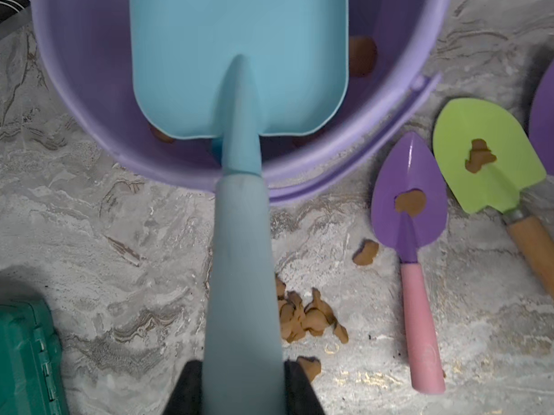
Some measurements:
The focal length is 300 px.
the lilac bucket seen at <76, 47> or the spot at pixel <533, 317> nearer camera: lilac bucket seen at <76, 47>
which nearer the light-blue hand trowel seen at <240, 42> or the spot at pixel <270, 395>: spot at pixel <270, 395>
the spot at pixel <73, 133> distance from lens (centimetres): 33.7
the spot at pixel <412, 352>/the spot at pixel <183, 66> farther from lens: spot at pixel <412, 352>
the spot at pixel <235, 156> or the spot at pixel <503, 322> farther away: spot at pixel <503, 322>
